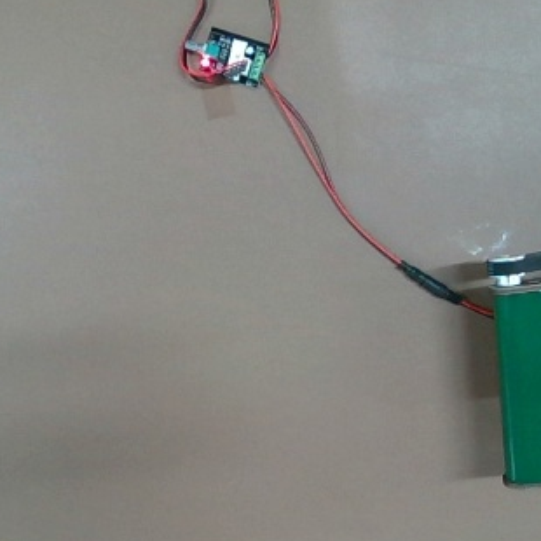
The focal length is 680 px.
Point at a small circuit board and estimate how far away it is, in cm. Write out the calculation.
Pixel: (236, 56)
Opposite edges: (190, 43), (263, 67)
Size in pixels = √((263 − 190)² + (67 − 43)²) = 77 px
True size ≈ 6.1 cm
Depth = focal length × true size / size in pixels = 680 × 6.1 / 77 = 53.9 cm
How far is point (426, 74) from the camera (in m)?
0.537
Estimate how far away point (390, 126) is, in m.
0.546
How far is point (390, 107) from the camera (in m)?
0.543
